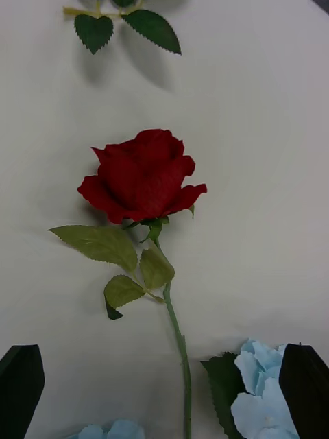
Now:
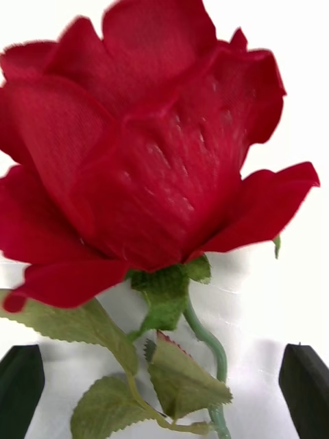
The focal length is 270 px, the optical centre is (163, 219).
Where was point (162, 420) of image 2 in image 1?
[142, 298]
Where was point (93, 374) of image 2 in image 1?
[108, 278]
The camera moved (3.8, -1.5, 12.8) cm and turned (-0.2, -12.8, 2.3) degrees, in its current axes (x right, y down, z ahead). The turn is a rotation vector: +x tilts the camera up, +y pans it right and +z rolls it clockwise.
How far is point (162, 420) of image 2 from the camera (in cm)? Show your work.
In image 1: (142, 298)
Lens distortion: too large to triangulate
Depth ≈ 11.2 cm
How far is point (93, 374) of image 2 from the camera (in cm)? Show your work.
In image 1: (108, 278)
Lens distortion: small
Corrected for the turn = (108, 278) rotated by (0.2, 12.8, -2.3) degrees = (171, 277)
Shift in y = 277 − 374 = -97 px
Pixels from centre = 277 − 219 = 58 px
Depth = (focal length × move down − pixels from centre × move ahead) ÷ shift = (270 × (-1.5) − 58 × 12.8) ÷ (-97) = (-405 − 742.4) ÷ (-97) = -1147.4 ÷ (-97) = 11.8 cm
